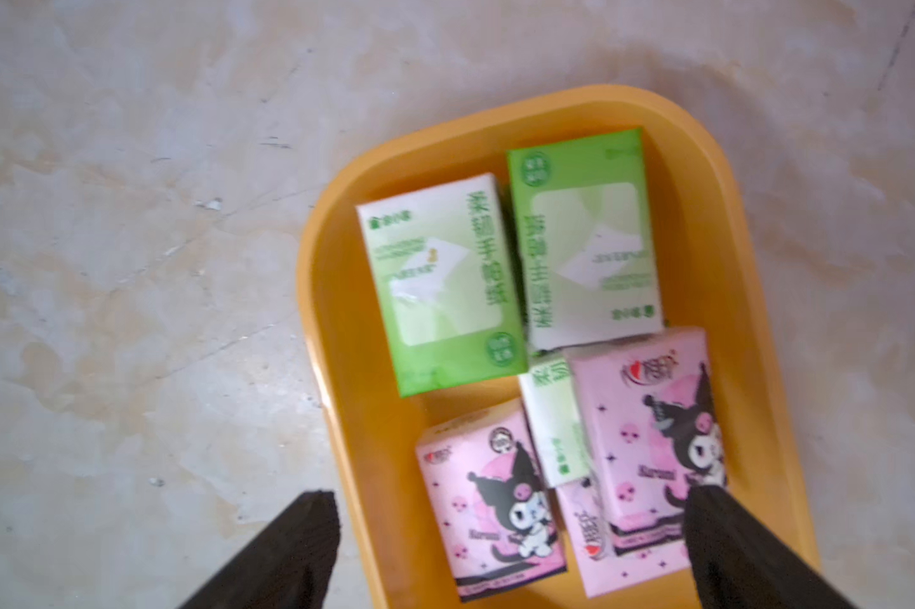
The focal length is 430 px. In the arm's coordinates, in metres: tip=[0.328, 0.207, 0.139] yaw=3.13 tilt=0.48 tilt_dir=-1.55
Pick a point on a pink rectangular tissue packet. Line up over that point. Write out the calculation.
Pink rectangular tissue packet: at (642, 382)
Spot straight below the gripper: (508, 401)
Offset right in the picture ≈ 0.051 m
Offset up in the picture ≈ 0.017 m
Picture right, in the arm's axes = (cos(yaw), sin(yaw)) = (cos(3.13), sin(3.13)) = (-1.000, 0.012)
Picture up, in the arm's axes = (-sin(yaw), cos(yaw)) = (-0.012, -1.000)
Move = offset right × picture right + offset up × picture up = 0.051 × (-1.000, 0.012) + 0.017 × (-0.012, -1.000) = (-0.051, -0.016) m
Goal = tip + move = (0.328, 0.207) + (-0.051, -0.016) = (0.277, 0.191) m
Length of the move = √((-0.051)² + (-0.016)²) = 0.053 m
Lined up to begin with (within 0.02 m)? 0.053 ≥ 0.02, so no
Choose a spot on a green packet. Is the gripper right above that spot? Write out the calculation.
Green packet: at (435, 231)
Spot straight below the gripper: (508, 401)
Offset right in the picture ≈ -0.028 m
Offset up in the picture ≈ 0.069 m
Picture right, in the arm's axes = (cos(yaw), sin(yaw)) = (cos(3.13), sin(3.13)) = (-1.000, 0.012)
Picture up, in the arm's axes = (-sin(yaw), cos(yaw)) = (-0.012, -1.000)
Move = offset right × picture right + offset up × picture up = -0.028 × (-1.000, 0.012) + 0.069 × (-0.012, -1.000) = (0.027, -0.069) m
Goal = tip + move = (0.328, 0.207) + (0.027, -0.069) = (0.355, 0.138) m
Length of the move = √(0.027² + (-0.069)²) = 0.074 m
Lined up (within 0.02 m)? 0.074 ≥ 0.02, so no
